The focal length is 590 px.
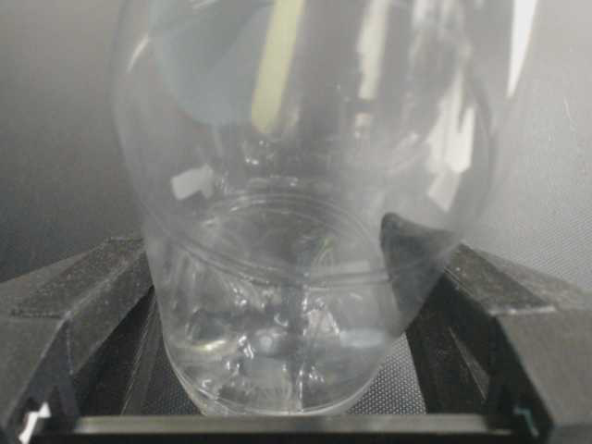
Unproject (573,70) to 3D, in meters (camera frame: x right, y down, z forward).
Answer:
(0.106, -0.054, 0.216)

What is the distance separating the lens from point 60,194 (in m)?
0.183

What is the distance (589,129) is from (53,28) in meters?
0.199

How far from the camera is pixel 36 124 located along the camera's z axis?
0.651 feet

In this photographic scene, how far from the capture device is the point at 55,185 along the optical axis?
0.607 ft

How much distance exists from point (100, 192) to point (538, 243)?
13.5 cm

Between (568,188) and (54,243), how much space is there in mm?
161

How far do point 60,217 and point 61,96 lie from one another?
0.051m

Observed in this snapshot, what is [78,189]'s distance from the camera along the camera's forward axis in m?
0.185

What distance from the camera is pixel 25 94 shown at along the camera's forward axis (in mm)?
205

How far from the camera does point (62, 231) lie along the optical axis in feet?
0.579

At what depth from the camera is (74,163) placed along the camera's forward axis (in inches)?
7.48

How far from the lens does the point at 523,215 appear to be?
18.2cm

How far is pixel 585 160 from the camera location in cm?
19.4

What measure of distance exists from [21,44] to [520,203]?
7.30 inches

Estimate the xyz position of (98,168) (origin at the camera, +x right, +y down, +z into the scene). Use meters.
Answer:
(-0.060, -0.016, 0.189)

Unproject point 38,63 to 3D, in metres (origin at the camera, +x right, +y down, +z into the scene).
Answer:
(-0.090, -0.056, 0.213)
